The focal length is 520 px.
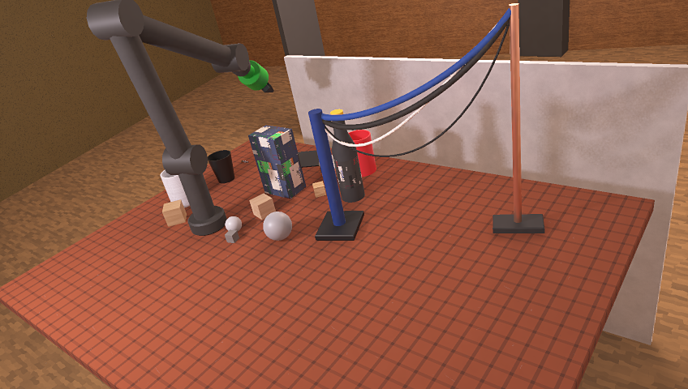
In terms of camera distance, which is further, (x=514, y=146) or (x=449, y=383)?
(x=514, y=146)

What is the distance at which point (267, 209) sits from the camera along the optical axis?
1.301 m

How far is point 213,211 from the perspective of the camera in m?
1.292

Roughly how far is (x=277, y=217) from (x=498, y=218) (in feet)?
1.586

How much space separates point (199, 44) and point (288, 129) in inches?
11.46

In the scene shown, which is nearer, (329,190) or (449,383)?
(449,383)

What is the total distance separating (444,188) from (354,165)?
22.7cm

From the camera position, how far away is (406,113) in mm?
1010

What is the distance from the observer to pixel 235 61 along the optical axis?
135.3 cm

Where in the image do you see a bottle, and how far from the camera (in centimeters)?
(346, 165), 124.4 centimeters

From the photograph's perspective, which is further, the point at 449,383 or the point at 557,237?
the point at 557,237

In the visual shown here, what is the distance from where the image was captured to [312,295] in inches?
39.94

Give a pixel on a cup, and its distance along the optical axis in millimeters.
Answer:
(221, 165), 1487 millimeters

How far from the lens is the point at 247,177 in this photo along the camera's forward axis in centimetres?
152.7

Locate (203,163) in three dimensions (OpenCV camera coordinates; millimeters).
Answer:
(-334, -74, 1232)

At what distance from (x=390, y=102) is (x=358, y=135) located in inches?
16.25

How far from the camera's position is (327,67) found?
1759mm

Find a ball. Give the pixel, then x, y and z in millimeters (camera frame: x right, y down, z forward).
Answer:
(233, 224), at (-266, 71, 1248)

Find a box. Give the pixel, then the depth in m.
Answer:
[277,160], 1.317 m

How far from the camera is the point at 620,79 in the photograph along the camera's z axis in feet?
4.006

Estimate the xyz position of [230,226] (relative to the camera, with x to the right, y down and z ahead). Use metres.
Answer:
(-0.274, 0.077, 1.249)
